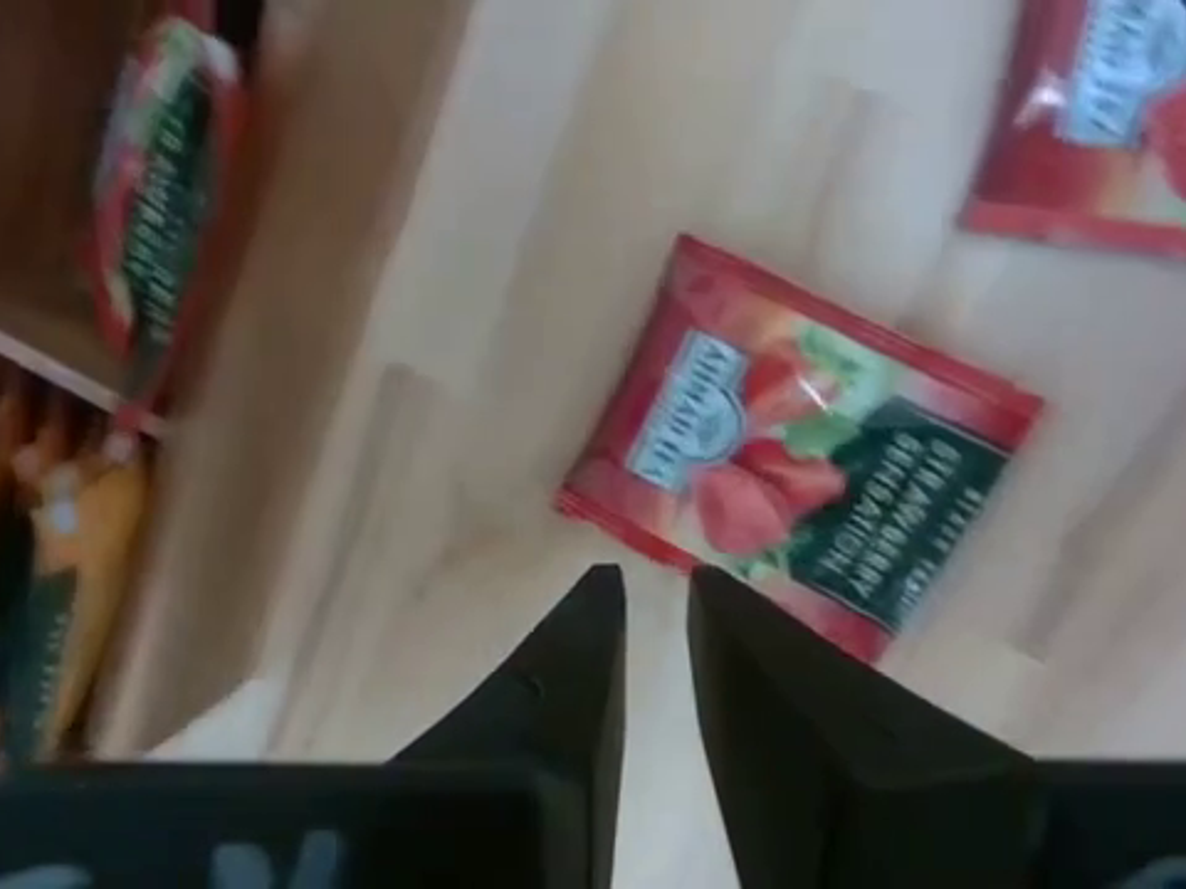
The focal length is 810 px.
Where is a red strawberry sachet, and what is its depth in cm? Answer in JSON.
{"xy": [801, 448], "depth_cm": 16.0}
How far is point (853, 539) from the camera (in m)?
0.16
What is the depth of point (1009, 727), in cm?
16.5
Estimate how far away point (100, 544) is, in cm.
14.1
